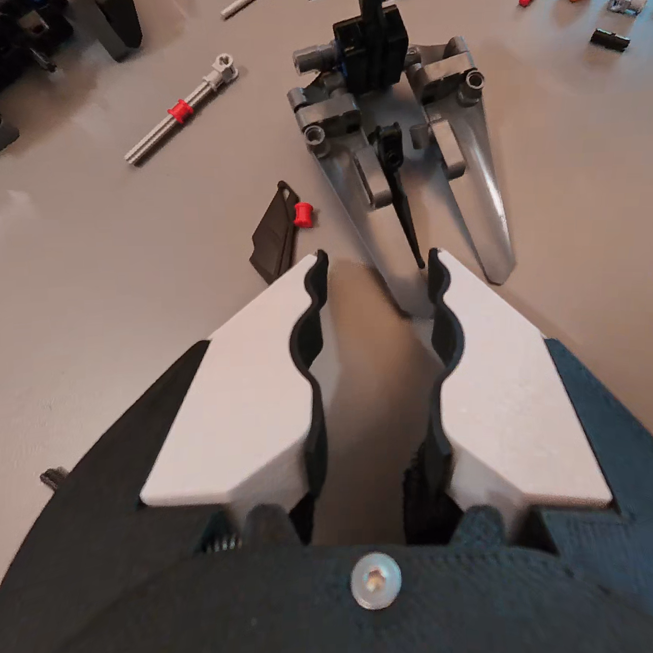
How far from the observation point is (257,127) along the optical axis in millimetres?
177

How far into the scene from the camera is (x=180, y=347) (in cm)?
16.4

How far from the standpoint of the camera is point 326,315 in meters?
0.159

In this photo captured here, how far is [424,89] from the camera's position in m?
0.145

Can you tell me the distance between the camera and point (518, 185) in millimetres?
158

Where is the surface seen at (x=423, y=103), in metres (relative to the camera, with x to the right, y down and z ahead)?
(0.040, -0.090, 0.154)

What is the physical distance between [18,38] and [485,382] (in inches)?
8.93

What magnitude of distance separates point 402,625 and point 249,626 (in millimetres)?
17

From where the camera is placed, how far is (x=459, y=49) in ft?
0.467

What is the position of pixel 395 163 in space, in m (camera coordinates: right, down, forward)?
(0.027, -0.061, 0.145)

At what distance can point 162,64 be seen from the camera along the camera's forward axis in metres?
0.190

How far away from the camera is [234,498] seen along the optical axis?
0.066 metres

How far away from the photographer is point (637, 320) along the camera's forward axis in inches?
5.59

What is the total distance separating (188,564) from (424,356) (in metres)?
0.111

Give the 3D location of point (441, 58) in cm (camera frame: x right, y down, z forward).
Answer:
(4.7, -10.9, 15.2)

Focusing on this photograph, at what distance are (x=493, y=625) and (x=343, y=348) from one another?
113mm
